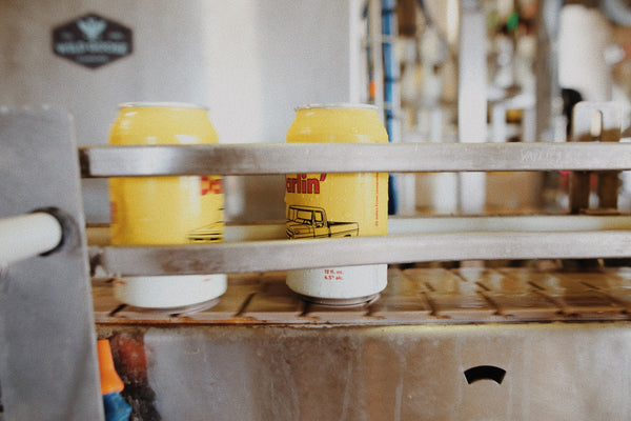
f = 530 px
I'm about to grab the yellow beer can near (166, 203). How wide is it (cm)? Tell me briefly.
Answer: Around 6.7 cm across.
Measure the wall sign near (92, 40) to the can lid near (162, 104), straight line. Measure in cm. Tell me briefly.
Answer: 21.8 cm
How far is the orange object near (107, 369) away from the yellow beer can near (166, 203) (cm)? Tell me briefly.
Answer: Estimated: 10.3 cm.
Which measures more along its longest side: the orange object near (107, 369) or the yellow beer can near (166, 203)? Tell me briefly.
Answer: The yellow beer can is larger.
Which is nearest the camera out of the wall sign and the can lid near (162, 104)? Tell me briefly.
Answer: The can lid is the nearer one.
Need the wall sign's length. Measure in cm. Tell me briefly.
Answer: Roughly 7.1 cm at its longest.
How long do you think the can lid near (162, 104) is (cm)? Tell me briefly.
Answer: Maybe 5.3 cm.
